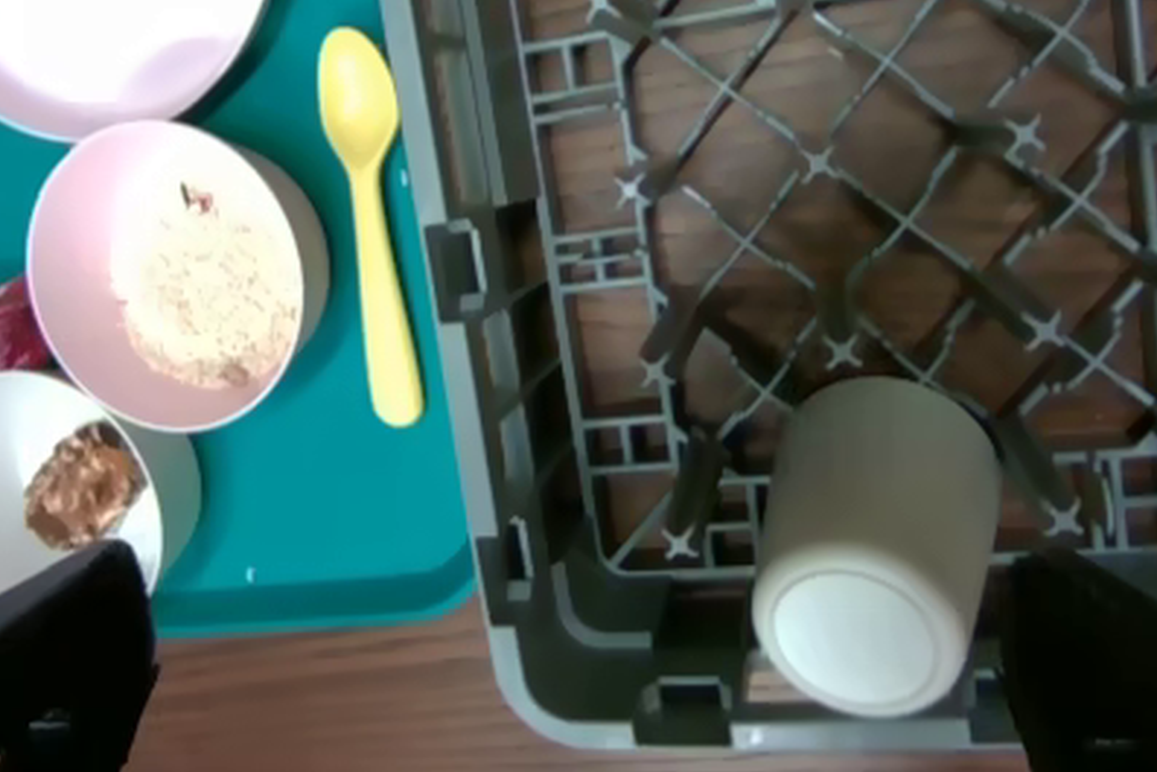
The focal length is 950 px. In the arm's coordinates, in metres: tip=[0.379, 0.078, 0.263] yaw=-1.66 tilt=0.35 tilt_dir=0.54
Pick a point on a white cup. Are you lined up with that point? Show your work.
White cup: at (884, 482)
Going straight down, the gripper lands at: (726, 240)
Error right in the picture ≈ 0.051 m
Error up in the picture ≈ -0.057 m
Picture right, in the arm's axes = (cos(yaw), sin(yaw)) = (cos(-1.66), sin(-1.66)) = (-0.089, -0.996)
Picture up, in the arm's axes = (-sin(yaw), cos(yaw)) = (0.996, -0.089)
Move = error right × picture right + error up × picture up = 0.051 × (-0.089, -0.996) + (-0.057) × (0.996, -0.089) = (-0.061, -0.046) m
Goal = tip + move = (0.379, 0.078) + (-0.061, -0.046) = (0.318, 0.032) m
Distance to move = √((-0.061)² + (-0.046)²) = 0.076 m
Lined up (within 0.02 m)? 0.076 ≥ 0.02, so no
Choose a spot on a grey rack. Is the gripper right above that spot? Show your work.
Grey rack: at (762, 196)
Going straight down, the gripper lands at: (726, 240)
Error right in the picture ≈ 0.013 m
Error up in the picture ≈ 0.016 m
Picture right, in the arm's axes = (cos(yaw), sin(yaw)) = (cos(-1.66), sin(-1.66)) = (-0.089, -0.996)
Picture up, in the arm's axes = (-sin(yaw), cos(yaw)) = (0.996, -0.089)
Move = error right × picture right + error up × picture up = 0.013 × (-0.089, -0.996) + 0.016 × (0.996, -0.089) = (0.015, -0.014) m
Goal = tip + move = (0.379, 0.078) + (0.015, -0.014) = (0.394, 0.064) m
Distance to move = √(0.015² + (-0.014)²) = 0.021 m
Lined up (within 0.02 m)? 0.021 ≥ 0.02, so no
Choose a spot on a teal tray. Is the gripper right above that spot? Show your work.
Teal tray: at (327, 549)
Going straight down, the gripper lands at: (726, 240)
Error right in the picture ≈ -0.169 m
Error up in the picture ≈ -0.144 m
Picture right, in the arm's axes = (cos(yaw), sin(yaw)) = (cos(-1.66), sin(-1.66)) = (-0.089, -0.996)
Picture up, in the arm's axes = (-sin(yaw), cos(yaw)) = (0.996, -0.089)
Move = error right × picture right + error up × picture up = -0.169 × (-0.089, -0.996) + (-0.144) × (0.996, -0.089) = (-0.128, 0.181) m
Goal = tip + move = (0.379, 0.078) + (-0.128, 0.181) = (0.251, 0.259) m
Distance to move = √((-0.128)² + 0.181²) = 0.222 m
Lined up (within 0.02 m)? 0.222 ≥ 0.02, so no
